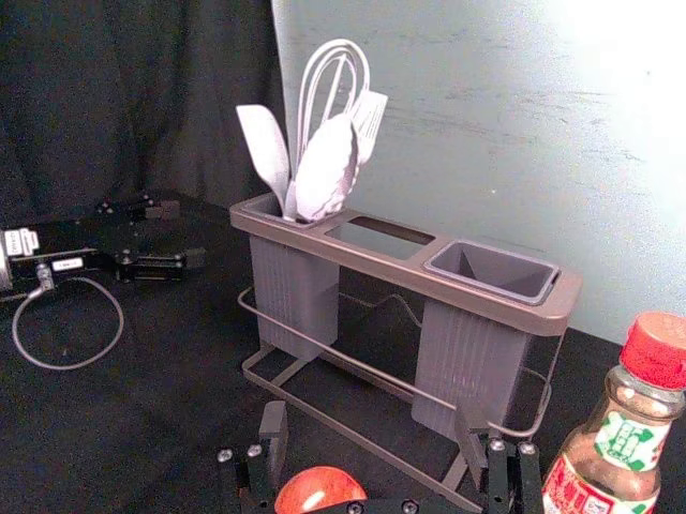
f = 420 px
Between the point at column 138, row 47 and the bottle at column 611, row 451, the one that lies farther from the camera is the point at column 138, row 47.
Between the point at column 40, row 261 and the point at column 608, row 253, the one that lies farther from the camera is the point at column 608, row 253.
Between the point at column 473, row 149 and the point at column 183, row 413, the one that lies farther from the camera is the point at column 473, row 149.
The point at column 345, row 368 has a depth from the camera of 0.40 meters.
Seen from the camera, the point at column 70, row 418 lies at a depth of 0.34 meters.
